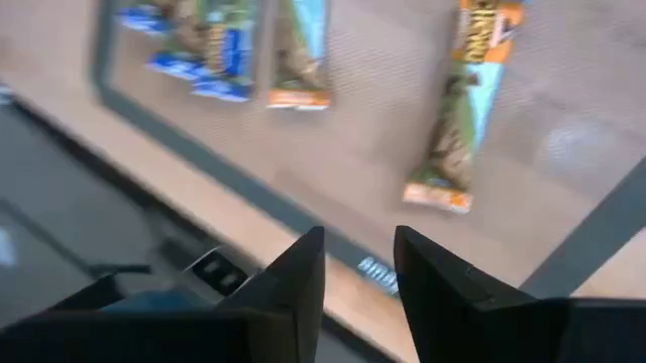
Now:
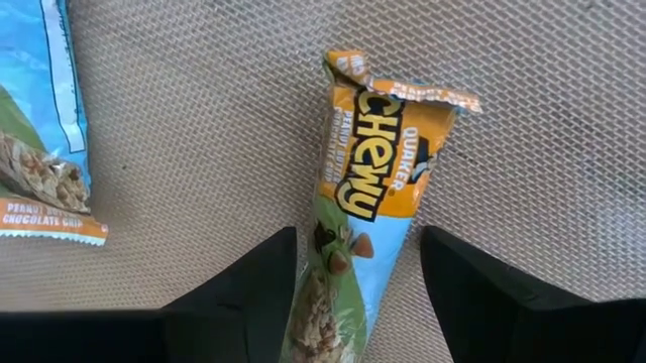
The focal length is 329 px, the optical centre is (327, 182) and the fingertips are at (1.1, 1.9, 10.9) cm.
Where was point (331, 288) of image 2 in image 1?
[456, 107]
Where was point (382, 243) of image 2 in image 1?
[487, 77]
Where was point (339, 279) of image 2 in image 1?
[461, 101]
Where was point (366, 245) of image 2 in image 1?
[478, 78]
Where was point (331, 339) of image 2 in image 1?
[456, 141]
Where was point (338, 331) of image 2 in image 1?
[460, 135]
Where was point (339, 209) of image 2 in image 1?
[462, 62]
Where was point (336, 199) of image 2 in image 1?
[461, 56]
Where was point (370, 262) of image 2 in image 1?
[481, 88]
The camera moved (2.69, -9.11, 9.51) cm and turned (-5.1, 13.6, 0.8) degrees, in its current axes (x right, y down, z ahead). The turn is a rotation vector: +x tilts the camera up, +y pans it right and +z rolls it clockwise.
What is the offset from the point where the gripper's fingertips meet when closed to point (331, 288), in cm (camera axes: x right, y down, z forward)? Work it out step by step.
Same point in image 1: (456, 107)
Lens distortion: small
Without the rotation = (456, 107) rotated by (5.1, -13.6, -0.8) degrees = (373, 80)
Shift in y = 80 - 288 = -208 px
Pixels from centre = 80 - 182 = -102 px
Depth = (focal length × move down - pixels from centre × move ahead) / shift = (329 × (-9.11) - (-102) × 9.51) / (-208) = (-2997.19 - (-970.02)) / (-208) = -2027.17 / (-208) = 9.7 cm
Right of the camera = (x - centre x) × depth / focal length = (331 - 327) × 9.7 / 329 = 0.1 cm
Down from the camera = (y - centre y) × depth / focal length = (288 - 182) × 9.7 / 329 = 3.1 cm
From the fingertips = (right, down, depth) - fingertips = (0.1, 3.1, 9.7) - (1.1, 1.9, 10.9) = (-1.0, 1.2, -1.2) cm
Between the fingers? yes
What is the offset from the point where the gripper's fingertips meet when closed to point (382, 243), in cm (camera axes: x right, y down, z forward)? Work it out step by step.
Same point in image 1: (487, 77)
Lens distortion: small
Without the rotation = (487, 77) rotated by (5.1, -13.6, -0.8) degrees = (401, 52)
Shift in y = 52 - 243 = -191 px
Pixels from centre = 52 - 182 = -130 px
Depth = (focal length × move down - pixels from centre × move ahead) / shift = (329 × (-9.11) - (-130) × 9.51) / (-191) = (-2997.19 - (-1236.3)) / (-191) = -1760.89 / (-191) = 9.2 cm
Right of the camera = (x - centre x) × depth / focal length = (382 - 327) × 9.2 / 329 = 1.5 cm
Down from the camera = (y - centre y) × depth / focal length = (243 - 182) × 9.2 / 329 = 1.7 cm
From the fingertips = (right, down, depth) - fingertips = (1.5, 1.7, 9.2) - (1.1, 1.9, 10.9) = (0.4, -0.2, -1.7) cm
Between the fingers? yes
